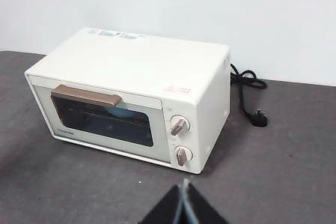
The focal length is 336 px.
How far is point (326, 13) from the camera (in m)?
0.790
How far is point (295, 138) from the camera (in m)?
0.759
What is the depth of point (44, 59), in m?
0.687
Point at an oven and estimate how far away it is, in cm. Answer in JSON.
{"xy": [133, 97], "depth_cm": 59.0}
